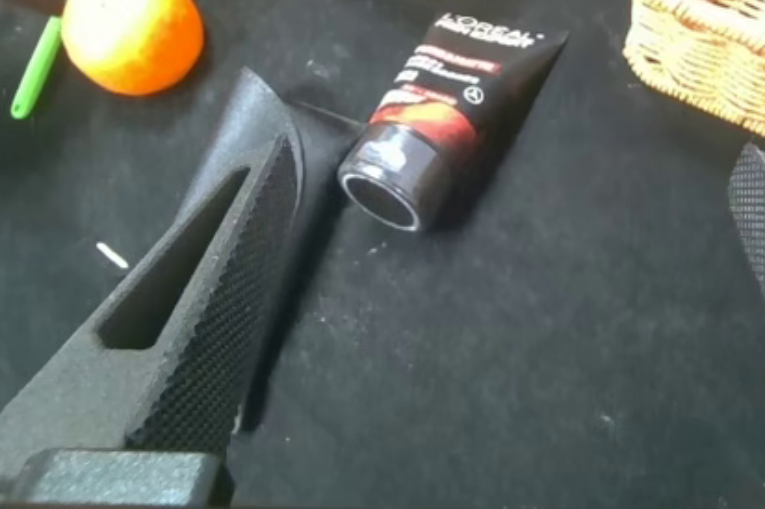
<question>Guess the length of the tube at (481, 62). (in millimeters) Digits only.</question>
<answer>123</answer>
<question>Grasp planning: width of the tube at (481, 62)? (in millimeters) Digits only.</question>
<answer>53</answer>
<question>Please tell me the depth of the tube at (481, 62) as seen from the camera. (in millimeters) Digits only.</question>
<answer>299</answer>
